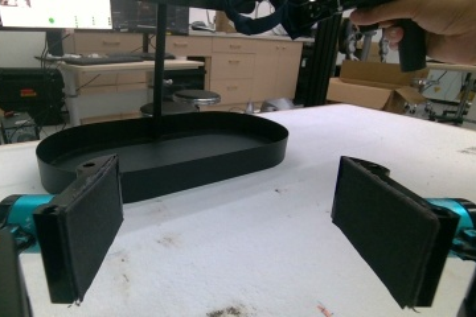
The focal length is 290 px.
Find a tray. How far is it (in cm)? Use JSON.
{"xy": [184, 151], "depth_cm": 37.6}
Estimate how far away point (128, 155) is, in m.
0.36
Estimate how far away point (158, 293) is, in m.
0.17
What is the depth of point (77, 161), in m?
0.33
